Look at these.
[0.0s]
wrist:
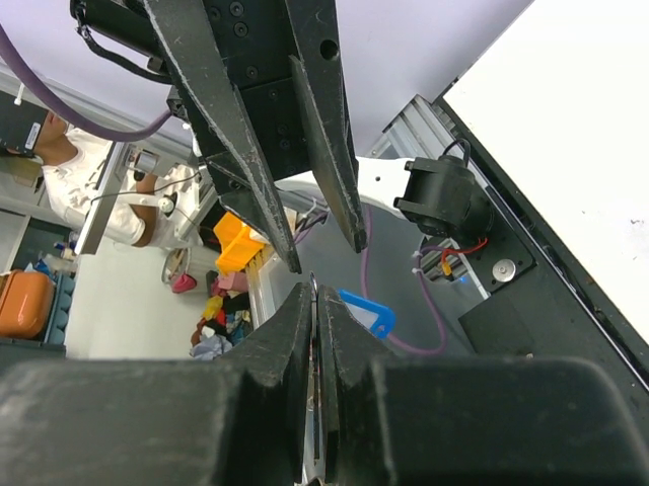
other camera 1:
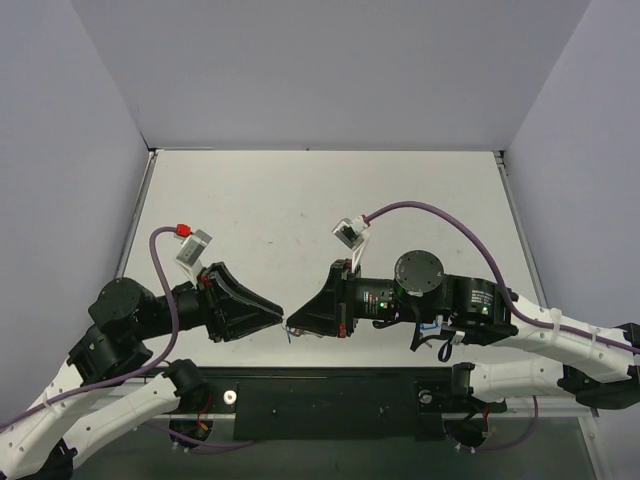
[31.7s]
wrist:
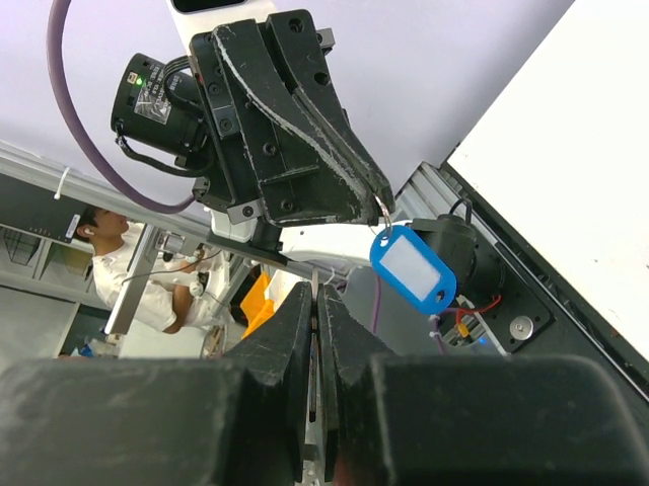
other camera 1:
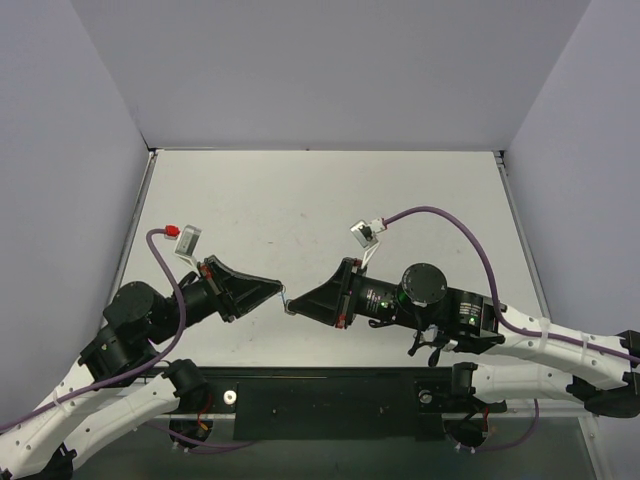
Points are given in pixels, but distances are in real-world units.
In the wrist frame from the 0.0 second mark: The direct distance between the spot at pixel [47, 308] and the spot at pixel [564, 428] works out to 251.1 cm.
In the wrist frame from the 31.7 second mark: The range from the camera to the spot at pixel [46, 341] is 245.1 cm.
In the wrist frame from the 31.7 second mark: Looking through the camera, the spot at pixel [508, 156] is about 58.3 cm away.
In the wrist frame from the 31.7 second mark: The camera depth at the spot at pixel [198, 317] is 145.5 cm.
